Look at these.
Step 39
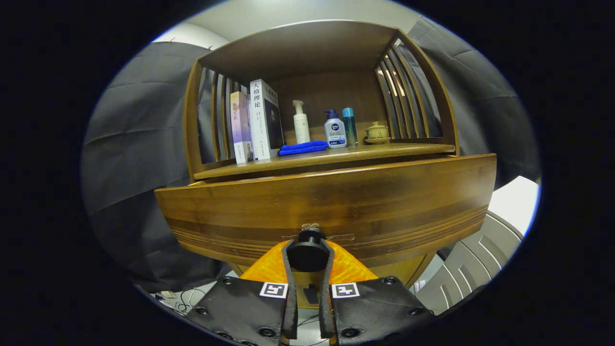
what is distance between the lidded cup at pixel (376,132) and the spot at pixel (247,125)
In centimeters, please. approx. 38.2cm
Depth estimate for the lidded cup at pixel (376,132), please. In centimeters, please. approx. 43.5cm
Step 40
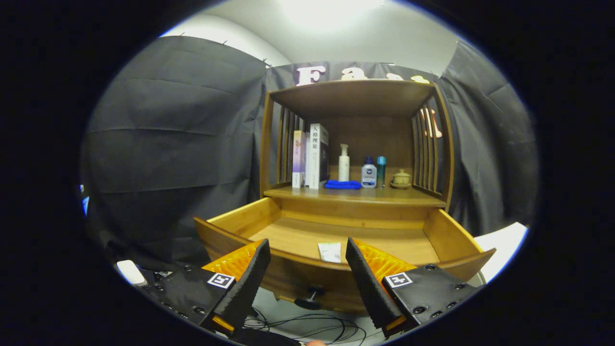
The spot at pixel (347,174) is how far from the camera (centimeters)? approx. 61.8cm
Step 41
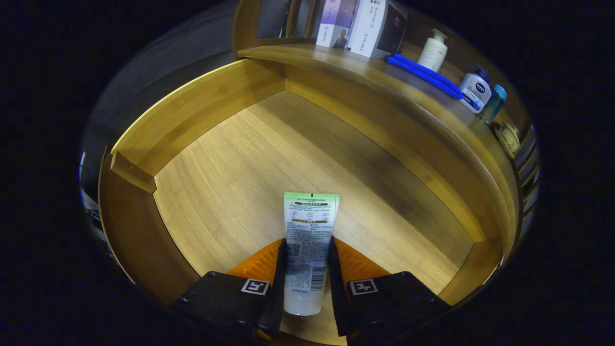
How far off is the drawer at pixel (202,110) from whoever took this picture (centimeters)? approx. 16.1cm
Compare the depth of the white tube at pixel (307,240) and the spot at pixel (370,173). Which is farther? the spot at pixel (370,173)
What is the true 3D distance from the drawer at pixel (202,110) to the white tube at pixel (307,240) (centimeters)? approx. 23.1cm
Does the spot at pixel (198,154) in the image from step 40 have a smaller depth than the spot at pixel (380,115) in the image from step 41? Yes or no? no
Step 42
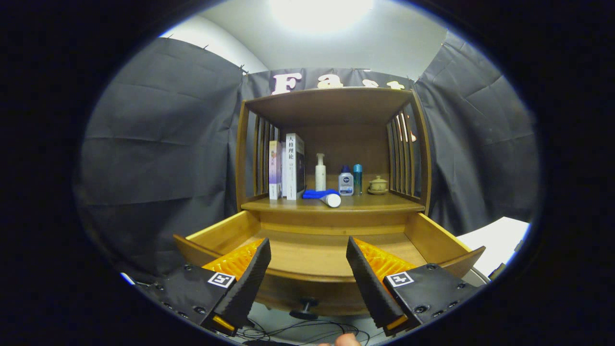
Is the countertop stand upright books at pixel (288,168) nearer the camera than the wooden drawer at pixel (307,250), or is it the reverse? the wooden drawer
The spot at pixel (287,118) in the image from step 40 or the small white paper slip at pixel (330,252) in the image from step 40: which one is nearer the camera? the small white paper slip at pixel (330,252) in the image from step 40
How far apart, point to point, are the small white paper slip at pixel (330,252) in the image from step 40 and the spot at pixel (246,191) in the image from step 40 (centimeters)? approx. 79.9cm
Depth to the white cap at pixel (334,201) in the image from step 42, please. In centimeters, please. approx. 40.6cm
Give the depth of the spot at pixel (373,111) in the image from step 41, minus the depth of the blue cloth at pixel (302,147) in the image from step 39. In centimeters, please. -24.3cm
